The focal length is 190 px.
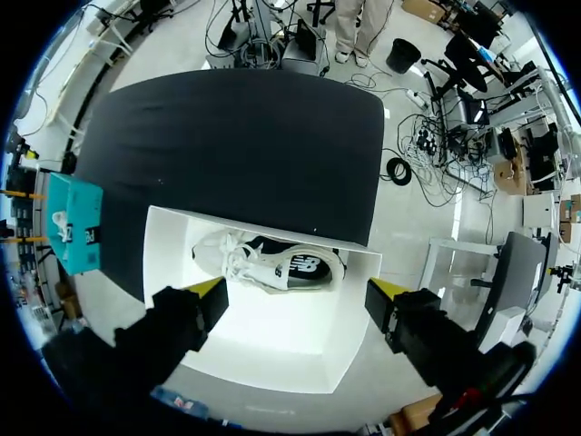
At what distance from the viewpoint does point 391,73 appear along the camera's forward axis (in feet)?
3.90

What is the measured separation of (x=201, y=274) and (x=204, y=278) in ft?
0.04

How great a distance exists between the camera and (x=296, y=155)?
39.7 cm

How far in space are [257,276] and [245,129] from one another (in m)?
0.32

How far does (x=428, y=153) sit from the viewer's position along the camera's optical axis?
1156 mm

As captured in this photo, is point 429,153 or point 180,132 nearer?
point 180,132

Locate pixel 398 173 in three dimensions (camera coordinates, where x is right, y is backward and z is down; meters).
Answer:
(0.732, -1.178, -0.289)

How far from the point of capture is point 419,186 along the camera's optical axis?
118.3 centimetres

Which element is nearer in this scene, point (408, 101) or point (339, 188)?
point (339, 188)

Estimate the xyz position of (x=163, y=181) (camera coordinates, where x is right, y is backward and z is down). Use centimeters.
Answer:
(-32.5, -39.2, -8.3)

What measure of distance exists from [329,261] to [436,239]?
4.265 ft

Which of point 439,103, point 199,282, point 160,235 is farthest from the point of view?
point 439,103

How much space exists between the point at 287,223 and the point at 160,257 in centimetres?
26.8

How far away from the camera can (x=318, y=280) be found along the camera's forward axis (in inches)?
13.38

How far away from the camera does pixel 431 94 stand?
119.0 cm

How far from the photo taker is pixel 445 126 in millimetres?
1100

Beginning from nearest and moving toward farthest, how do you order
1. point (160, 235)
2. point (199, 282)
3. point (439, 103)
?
1. point (160, 235)
2. point (199, 282)
3. point (439, 103)

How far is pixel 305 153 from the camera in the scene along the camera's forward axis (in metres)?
0.40

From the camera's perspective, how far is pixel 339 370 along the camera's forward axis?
10.71 inches

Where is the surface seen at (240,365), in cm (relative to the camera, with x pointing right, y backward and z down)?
(-12.0, -31.3, 33.4)

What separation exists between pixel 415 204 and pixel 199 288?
4.708ft

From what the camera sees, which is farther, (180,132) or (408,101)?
(408,101)

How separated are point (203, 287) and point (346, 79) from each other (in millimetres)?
1613
